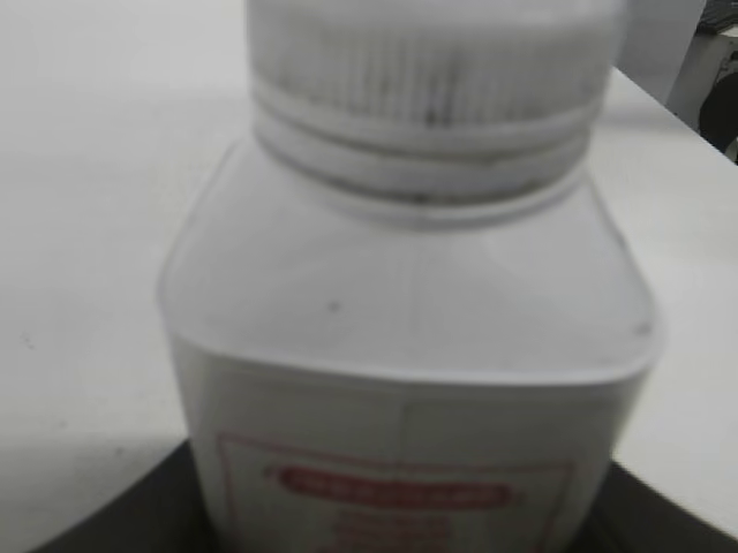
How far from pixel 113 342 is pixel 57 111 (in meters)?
0.173

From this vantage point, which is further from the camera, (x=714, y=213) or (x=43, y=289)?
(x=714, y=213)

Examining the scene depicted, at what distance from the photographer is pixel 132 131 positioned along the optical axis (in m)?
0.282

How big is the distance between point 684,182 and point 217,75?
10.47 inches

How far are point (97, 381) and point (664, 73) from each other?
0.609m

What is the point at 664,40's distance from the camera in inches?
22.35

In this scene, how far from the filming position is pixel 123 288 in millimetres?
197

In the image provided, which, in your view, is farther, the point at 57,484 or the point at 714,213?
the point at 714,213

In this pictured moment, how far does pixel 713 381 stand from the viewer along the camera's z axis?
7.29 inches

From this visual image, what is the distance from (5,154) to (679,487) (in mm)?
289

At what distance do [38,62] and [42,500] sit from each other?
29.0 cm

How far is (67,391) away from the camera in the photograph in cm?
16.3

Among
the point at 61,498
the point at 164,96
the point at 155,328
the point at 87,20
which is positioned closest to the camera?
the point at 61,498

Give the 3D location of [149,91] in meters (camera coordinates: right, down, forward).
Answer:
(-0.123, -0.093, 0.319)

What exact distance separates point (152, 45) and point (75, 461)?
303 mm

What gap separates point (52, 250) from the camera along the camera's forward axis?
0.687 ft

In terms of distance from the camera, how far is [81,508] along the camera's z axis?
13.7cm

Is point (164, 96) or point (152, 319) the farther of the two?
point (164, 96)

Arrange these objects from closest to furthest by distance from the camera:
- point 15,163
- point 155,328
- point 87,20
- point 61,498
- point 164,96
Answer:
point 61,498 → point 155,328 → point 15,163 → point 164,96 → point 87,20

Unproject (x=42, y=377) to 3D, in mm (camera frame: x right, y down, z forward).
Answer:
(-95, 35, 166)

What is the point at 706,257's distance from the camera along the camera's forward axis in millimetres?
239

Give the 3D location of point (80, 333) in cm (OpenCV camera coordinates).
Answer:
(-9.1, 2.4, 18.0)

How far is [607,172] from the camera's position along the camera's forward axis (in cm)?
29.1
